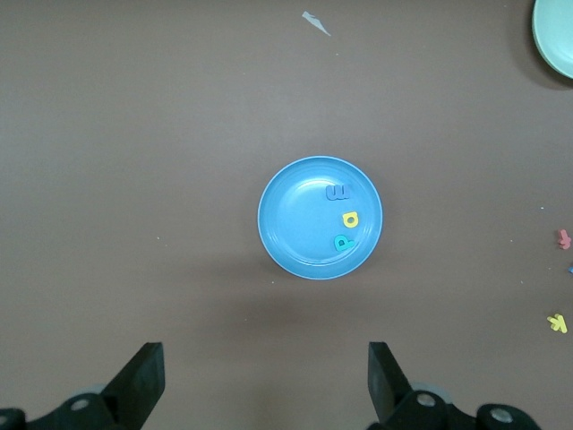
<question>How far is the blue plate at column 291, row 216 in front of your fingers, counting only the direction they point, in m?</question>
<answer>Along where the gripper points, the separation between its tips and the blue plate at column 291, row 216 is 0.406 m.</answer>
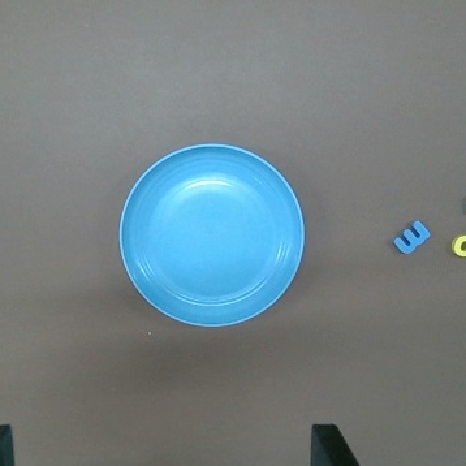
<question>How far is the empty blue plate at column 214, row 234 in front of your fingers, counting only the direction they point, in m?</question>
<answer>Along where the gripper points, the separation between its tips and the empty blue plate at column 214, row 234 is 0.398 m.</answer>
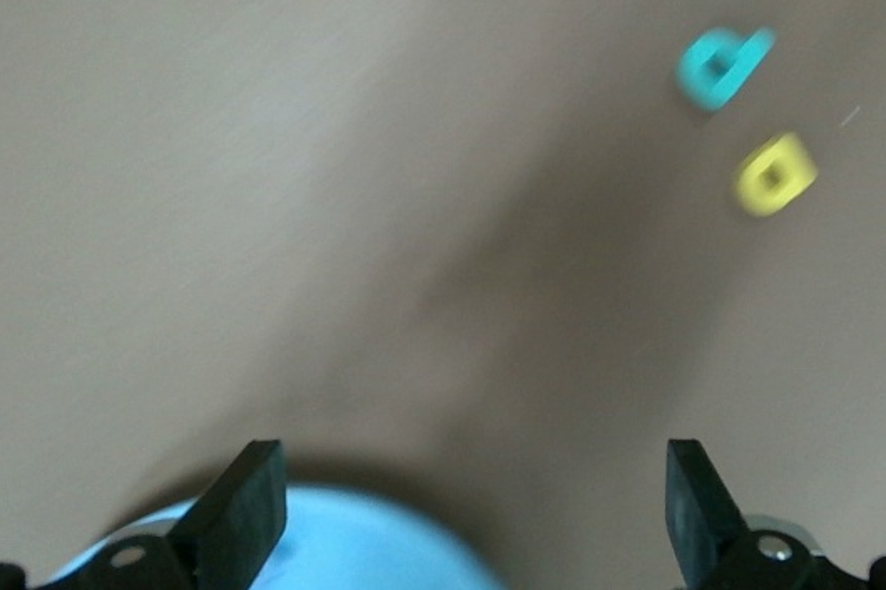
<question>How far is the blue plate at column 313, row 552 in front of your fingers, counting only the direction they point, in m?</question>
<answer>Along where the gripper points, the separation between its tips and the blue plate at column 313, row 552 is 0.082 m.</answer>
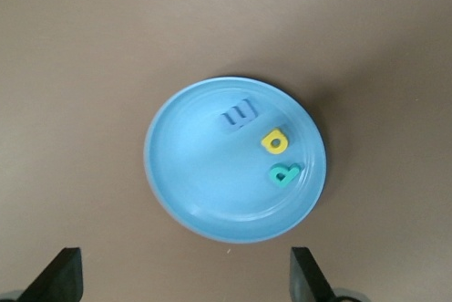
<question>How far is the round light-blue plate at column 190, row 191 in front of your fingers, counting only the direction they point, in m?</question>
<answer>Along where the gripper points, the separation between its tips and the round light-blue plate at column 190, row 191 is 0.254 m.</answer>
